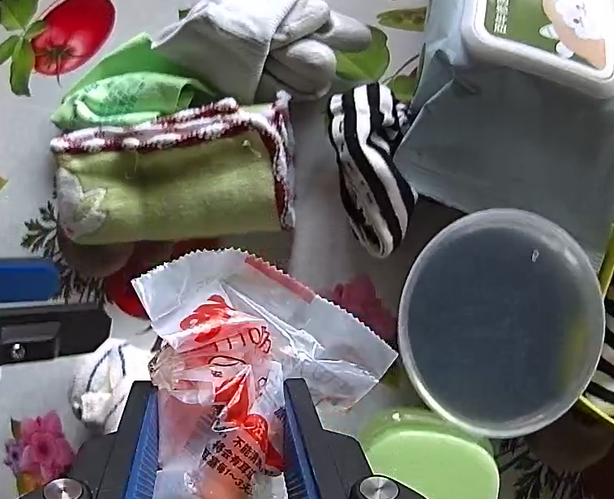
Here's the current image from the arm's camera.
<question>So how far away from us is point <218, 45> in this picture? [mm]</question>
<answer>about 204 mm</answer>
<question>Of the lidded tub seen at <498, 324> and point <281, 165>, which lies nearer to the camera?</question>
<answer>the lidded tub seen at <498, 324></answer>
<question>What's the depth of point <129, 58> in this frame? [mm]</question>
<answer>about 238 mm</answer>
<question>Depth of point <189, 27> from the viewer? [mm]</question>
<answer>about 202 mm</answer>
